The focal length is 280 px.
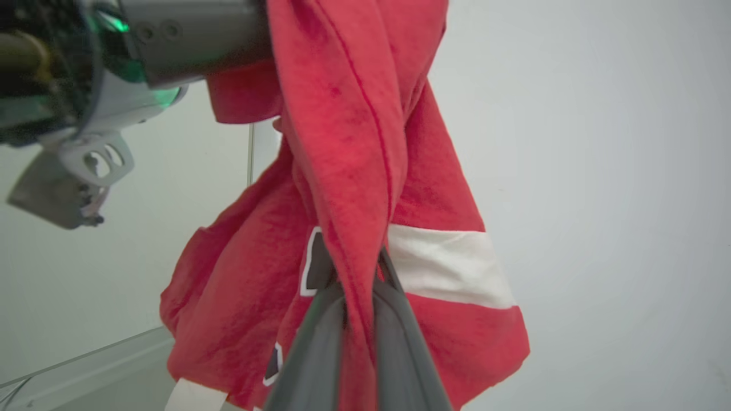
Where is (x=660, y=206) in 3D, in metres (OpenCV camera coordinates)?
(0.444, -0.030, 0.389)

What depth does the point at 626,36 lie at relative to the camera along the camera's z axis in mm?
379

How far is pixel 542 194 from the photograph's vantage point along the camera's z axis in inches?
19.58

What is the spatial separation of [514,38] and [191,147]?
0.687 metres

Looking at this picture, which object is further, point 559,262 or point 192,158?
point 192,158

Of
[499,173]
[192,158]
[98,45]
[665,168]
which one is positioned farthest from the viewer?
[192,158]

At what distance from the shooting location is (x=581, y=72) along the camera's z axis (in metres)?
0.425

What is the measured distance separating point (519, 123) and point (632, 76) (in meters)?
0.165

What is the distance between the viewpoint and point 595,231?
451mm

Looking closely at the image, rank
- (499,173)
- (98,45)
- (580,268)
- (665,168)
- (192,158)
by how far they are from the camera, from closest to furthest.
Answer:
(98,45)
(665,168)
(580,268)
(499,173)
(192,158)

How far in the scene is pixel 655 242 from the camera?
1.308 ft

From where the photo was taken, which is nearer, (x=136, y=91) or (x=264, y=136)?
(x=136, y=91)

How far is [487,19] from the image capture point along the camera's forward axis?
50.3 cm

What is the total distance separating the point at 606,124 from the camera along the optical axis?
1.368 ft

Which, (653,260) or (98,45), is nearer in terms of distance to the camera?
(98,45)

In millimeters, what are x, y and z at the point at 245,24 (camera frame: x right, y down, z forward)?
(-43, -75, 100)

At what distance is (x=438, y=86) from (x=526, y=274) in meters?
0.431

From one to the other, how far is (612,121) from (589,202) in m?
0.129

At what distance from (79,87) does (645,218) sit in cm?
61.6

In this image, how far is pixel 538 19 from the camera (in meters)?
0.449

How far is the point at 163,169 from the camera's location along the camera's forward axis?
60.8cm

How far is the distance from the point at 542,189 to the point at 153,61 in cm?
56.6

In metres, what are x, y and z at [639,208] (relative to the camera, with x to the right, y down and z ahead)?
(0.427, -0.029, 0.407)
